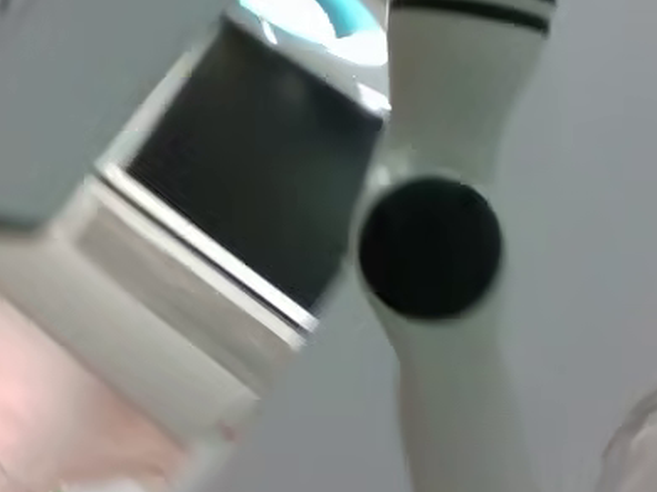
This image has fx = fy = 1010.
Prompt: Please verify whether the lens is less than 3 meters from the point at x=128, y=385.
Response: nope

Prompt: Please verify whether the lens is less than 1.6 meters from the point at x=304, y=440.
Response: yep

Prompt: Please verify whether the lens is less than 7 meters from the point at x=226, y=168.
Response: yep

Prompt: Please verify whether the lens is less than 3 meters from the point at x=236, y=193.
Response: nope

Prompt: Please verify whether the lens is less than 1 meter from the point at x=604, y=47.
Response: yep

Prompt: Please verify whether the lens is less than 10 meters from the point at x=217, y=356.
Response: yep

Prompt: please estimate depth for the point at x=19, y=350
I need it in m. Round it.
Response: Estimated at 3.5 meters.

